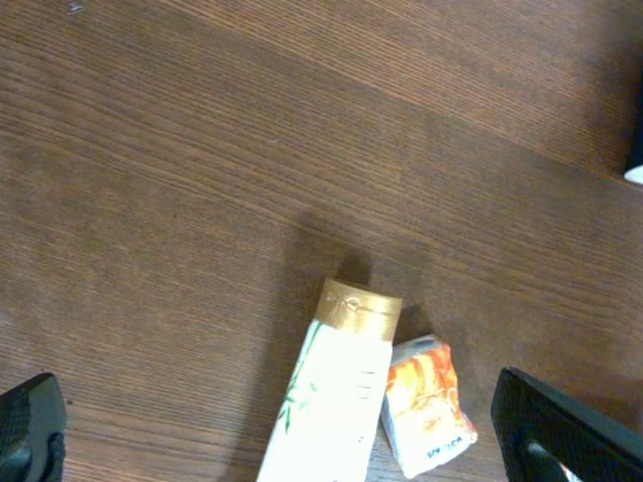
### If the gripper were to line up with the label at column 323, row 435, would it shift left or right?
Right.

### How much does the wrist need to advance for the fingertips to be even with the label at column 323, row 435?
100 millimetres.

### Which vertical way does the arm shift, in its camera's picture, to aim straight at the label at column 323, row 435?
Down.

